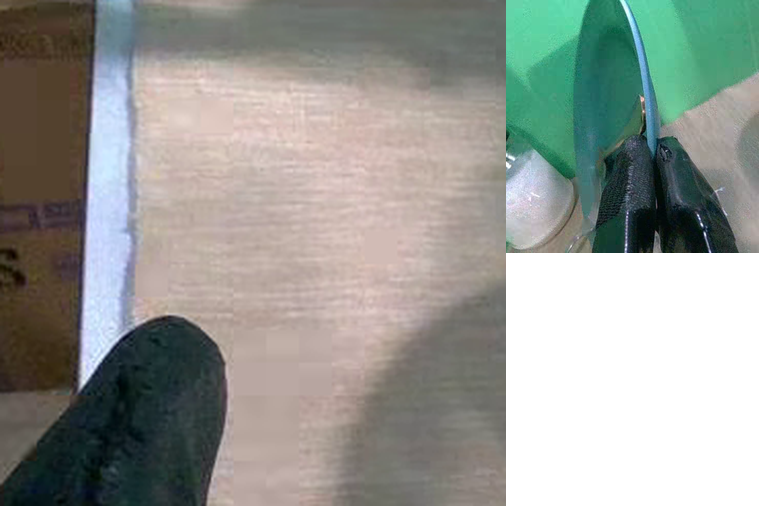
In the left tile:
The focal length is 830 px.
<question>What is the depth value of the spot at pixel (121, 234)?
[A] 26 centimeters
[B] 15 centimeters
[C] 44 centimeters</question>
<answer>A</answer>
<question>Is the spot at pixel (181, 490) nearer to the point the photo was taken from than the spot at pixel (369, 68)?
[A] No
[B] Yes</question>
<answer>B</answer>
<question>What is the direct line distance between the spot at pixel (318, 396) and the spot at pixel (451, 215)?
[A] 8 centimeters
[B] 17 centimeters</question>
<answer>A</answer>
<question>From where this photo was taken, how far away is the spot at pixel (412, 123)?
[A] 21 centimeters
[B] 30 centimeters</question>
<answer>B</answer>
